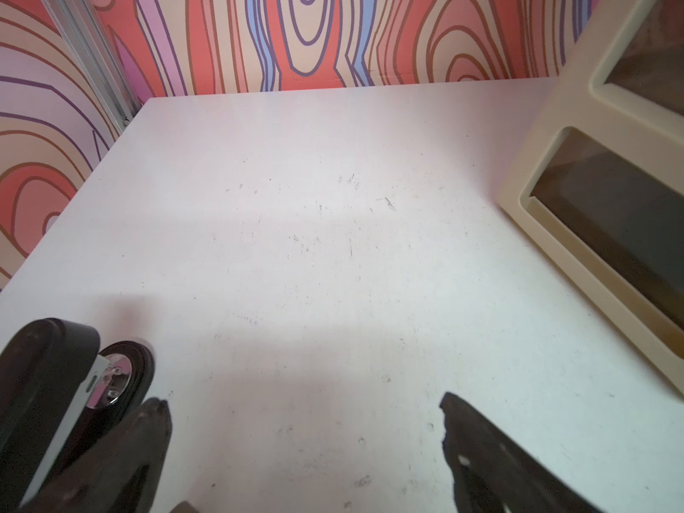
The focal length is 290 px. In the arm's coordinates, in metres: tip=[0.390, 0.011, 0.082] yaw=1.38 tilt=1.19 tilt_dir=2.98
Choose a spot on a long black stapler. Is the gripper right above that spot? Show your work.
Long black stapler: pixel (22, 399)
Spot straight below the gripper: (312, 452)
Error right in the image ≈ -0.120 m
Error up in the image ≈ 0.011 m
Image right, in the arm's axes = (cos(yaw), sin(yaw)) = (cos(1.38), sin(1.38)) = (0.190, 0.982)
Image up, in the arm's axes = (-sin(yaw), cos(yaw)) = (-0.982, 0.190)
Move = error right * image right + error up * image up = -0.120 * (0.190, 0.982) + 0.011 * (-0.982, 0.190) = (-0.034, -0.116) m
Goal = tip + move = (0.390, 0.011) + (-0.034, -0.116) = (0.356, -0.105) m
Length of the move = sqrt((-0.034)^2 + (-0.116)^2) = 0.121 m
Lined up (within 0.02 m)? 0.121 >= 0.02, so no
